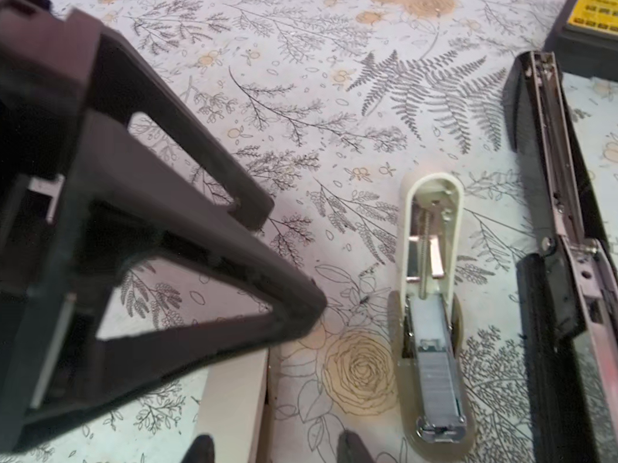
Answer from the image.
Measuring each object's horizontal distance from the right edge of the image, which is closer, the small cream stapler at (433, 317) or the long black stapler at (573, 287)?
the long black stapler

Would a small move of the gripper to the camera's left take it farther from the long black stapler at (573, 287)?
yes

